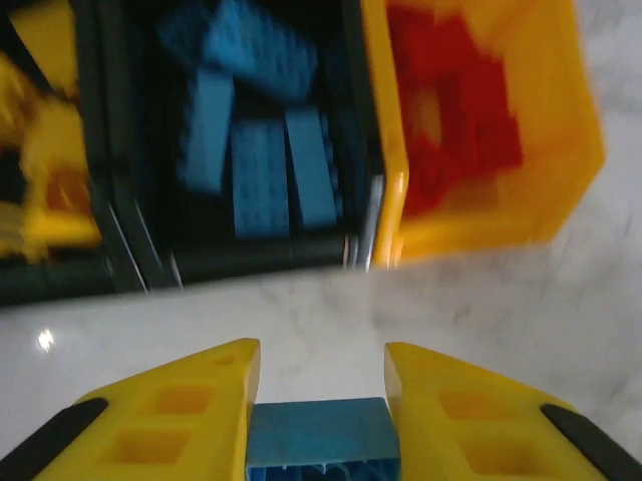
Query: Of the blue lego seen at (319, 436) and the yellow-orange bin seen at (572, 150), which is a longer way from the camera?
Result: the yellow-orange bin
Query: What is the distance between the camera and the spot at (510, 335)?
Result: approximately 269 millimetres
Query: Give me the range from the camera to the spot at (487, 244).
Result: approximately 236 millimetres
Query: Is the spot at (495, 76) nearer to the camera than the spot at (390, 101), or the other way round?
Result: the spot at (390, 101)
